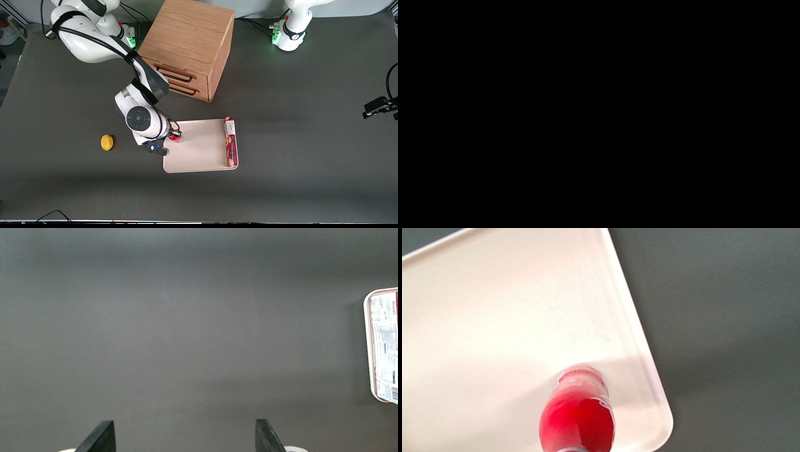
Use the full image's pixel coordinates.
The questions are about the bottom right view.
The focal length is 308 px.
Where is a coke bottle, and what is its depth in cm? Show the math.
Pixel: (575, 423)
Edge pixels: (542, 446), (612, 442)
Span in the image = √((612 − 542)² + (446 − 442)²) = 70 px
Physical span ≈ 4.1 cm
Depth = focal length × physical span / span in the image = 308 × 4.1 / 70 = 18.0 cm
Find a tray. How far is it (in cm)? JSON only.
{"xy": [450, 338], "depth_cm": 29.7}
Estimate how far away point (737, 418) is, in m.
0.315
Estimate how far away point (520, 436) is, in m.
0.323
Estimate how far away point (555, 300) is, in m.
0.286
